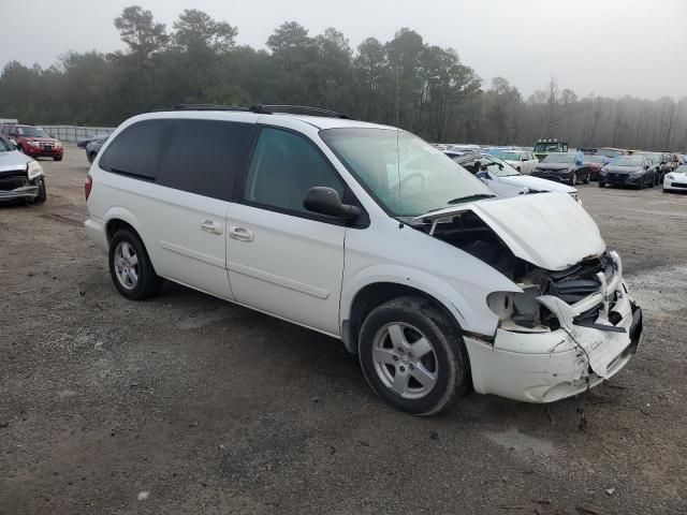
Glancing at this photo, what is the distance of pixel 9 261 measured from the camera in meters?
6.82

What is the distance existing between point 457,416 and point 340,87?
2704 inches

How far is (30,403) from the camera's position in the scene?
337 centimetres

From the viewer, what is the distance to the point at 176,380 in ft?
12.3

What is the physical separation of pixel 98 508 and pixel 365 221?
208 centimetres

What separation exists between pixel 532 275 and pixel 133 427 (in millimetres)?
2505

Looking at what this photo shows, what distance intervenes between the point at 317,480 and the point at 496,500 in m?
0.88

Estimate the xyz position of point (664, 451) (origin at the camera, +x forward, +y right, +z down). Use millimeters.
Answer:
(3043, 1811, 1092)

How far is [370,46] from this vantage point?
74.4 meters

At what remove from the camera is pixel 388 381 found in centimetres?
340

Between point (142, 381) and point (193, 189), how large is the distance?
61.4 inches

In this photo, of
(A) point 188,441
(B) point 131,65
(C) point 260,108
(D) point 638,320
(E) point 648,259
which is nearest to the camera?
(A) point 188,441

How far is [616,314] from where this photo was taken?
342 centimetres

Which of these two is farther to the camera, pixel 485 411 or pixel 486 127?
pixel 486 127

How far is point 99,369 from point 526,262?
9.87ft

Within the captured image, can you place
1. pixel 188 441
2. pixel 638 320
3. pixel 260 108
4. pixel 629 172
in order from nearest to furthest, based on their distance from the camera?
pixel 188 441 → pixel 638 320 → pixel 260 108 → pixel 629 172

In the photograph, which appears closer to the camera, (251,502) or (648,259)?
(251,502)

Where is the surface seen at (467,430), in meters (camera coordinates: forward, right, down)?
(3.20, 0.74, 1.03)

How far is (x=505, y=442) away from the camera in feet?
10.2

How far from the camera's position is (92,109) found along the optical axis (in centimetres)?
7731

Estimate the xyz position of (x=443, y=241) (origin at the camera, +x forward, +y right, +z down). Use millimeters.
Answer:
(3137, 583, -90)

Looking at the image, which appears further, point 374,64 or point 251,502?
point 374,64

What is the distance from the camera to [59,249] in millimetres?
7523
